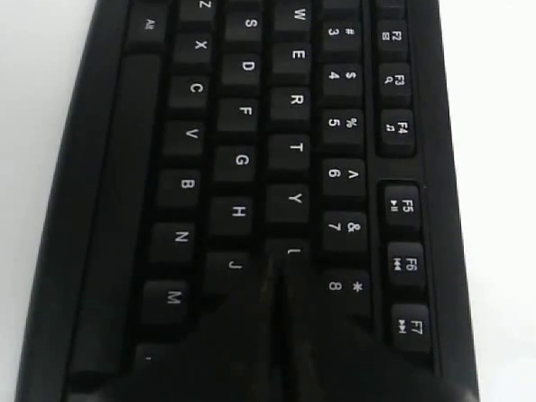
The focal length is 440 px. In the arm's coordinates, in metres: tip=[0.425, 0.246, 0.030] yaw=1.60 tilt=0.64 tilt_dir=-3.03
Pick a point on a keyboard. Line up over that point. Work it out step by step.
Keyboard: pixel (250, 122)
Spot straight below the gripper: (279, 310)
Gap right in the image ≈ -0.011 m
Gap up in the image ≈ 0.065 m
Image right, in the arm's axes = (cos(yaw), sin(yaw)) = (cos(1.60), sin(1.60)) = (-0.029, 1.000)
Image up, in the arm's axes = (-sin(yaw), cos(yaw)) = (-1.000, -0.029)
Move = gap right × image right + gap up × image up = -0.011 × (-0.029, 1.000) + 0.065 × (-1.000, -0.029) = (-0.065, -0.013) m
New position = tip + move = (0.425, 0.246) + (-0.065, -0.013) = (0.360, 0.233) m
Distance to move = √((-0.065)² + (-0.013)²) = 0.066 m
Lined up before moving (within 0.02 m)? 0.066 ≥ 0.02, so no
